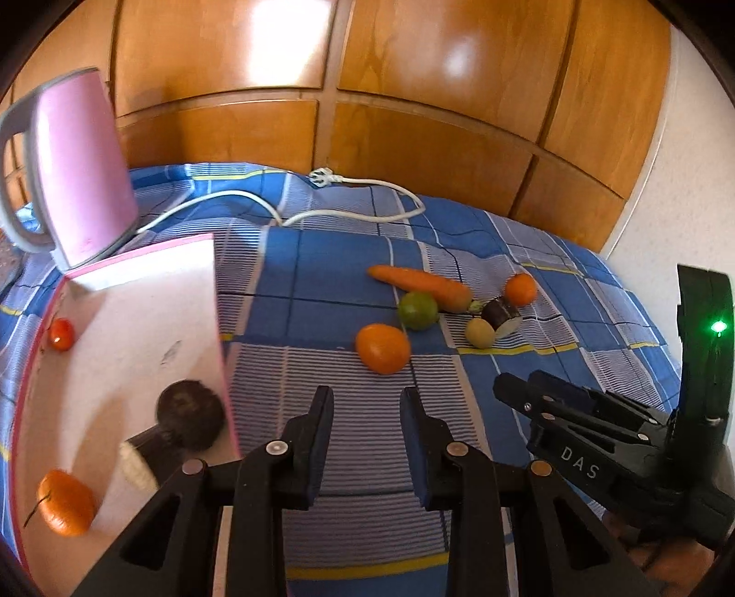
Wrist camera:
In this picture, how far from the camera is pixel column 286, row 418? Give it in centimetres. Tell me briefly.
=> The depth is 16.4 cm.
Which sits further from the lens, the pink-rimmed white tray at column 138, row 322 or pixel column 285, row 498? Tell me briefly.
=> That would be the pink-rimmed white tray at column 138, row 322.
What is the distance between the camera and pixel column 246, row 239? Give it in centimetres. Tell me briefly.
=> Its depth is about 26.4 cm.
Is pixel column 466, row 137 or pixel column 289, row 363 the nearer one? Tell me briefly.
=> Pixel column 289, row 363 is closest.
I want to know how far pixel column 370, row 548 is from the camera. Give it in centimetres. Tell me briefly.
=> It's about 11.5 cm away.
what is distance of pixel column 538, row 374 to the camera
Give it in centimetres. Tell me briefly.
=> Estimated at 18.2 cm.
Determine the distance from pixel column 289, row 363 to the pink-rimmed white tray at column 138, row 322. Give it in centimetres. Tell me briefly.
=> Best guess: 14.0 cm.
